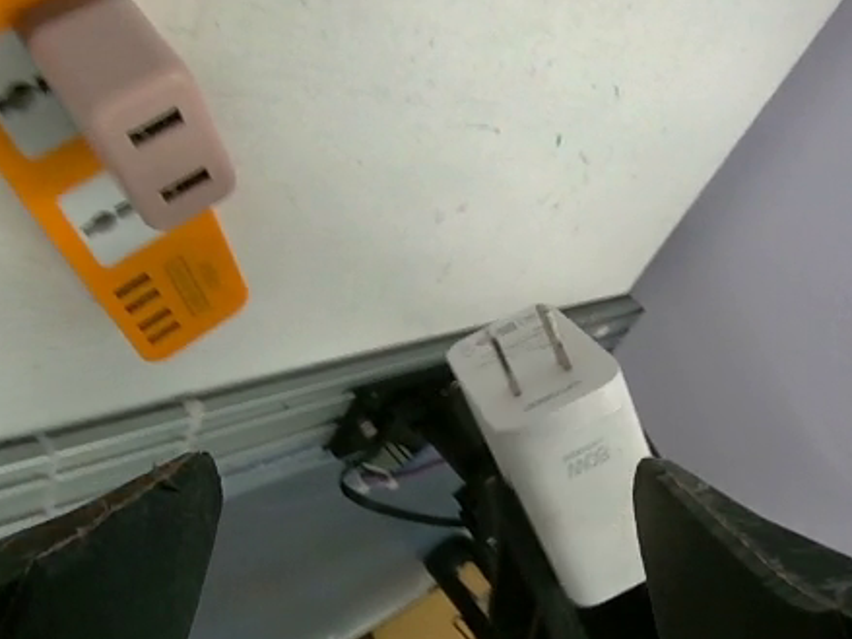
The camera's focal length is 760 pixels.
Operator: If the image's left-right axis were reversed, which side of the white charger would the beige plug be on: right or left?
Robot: right
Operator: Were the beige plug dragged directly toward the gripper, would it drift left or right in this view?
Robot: right
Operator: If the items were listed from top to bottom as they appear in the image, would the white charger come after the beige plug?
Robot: yes
